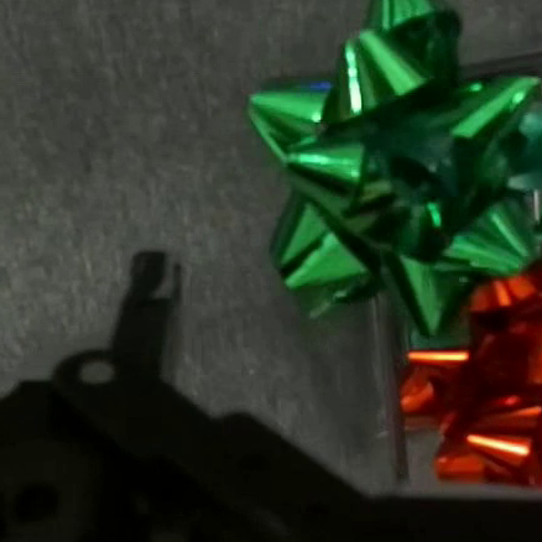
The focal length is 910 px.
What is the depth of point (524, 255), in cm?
15.9
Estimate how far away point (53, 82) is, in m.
0.22
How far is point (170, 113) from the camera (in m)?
0.23
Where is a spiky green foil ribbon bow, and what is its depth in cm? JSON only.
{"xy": [423, 154], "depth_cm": 15.6}
